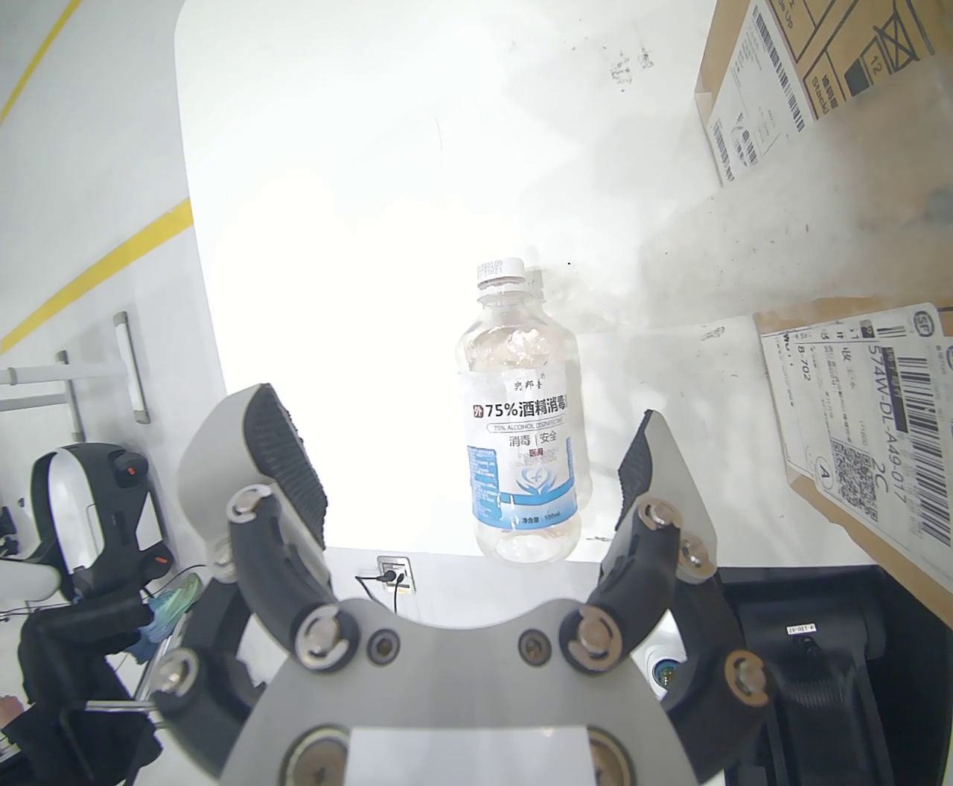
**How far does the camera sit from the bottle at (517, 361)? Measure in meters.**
0.191 meters.

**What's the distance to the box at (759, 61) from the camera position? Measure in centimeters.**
12.2 centimeters.

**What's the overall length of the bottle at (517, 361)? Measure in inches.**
6.8 inches.

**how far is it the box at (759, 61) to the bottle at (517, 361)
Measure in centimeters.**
15.8 centimeters.

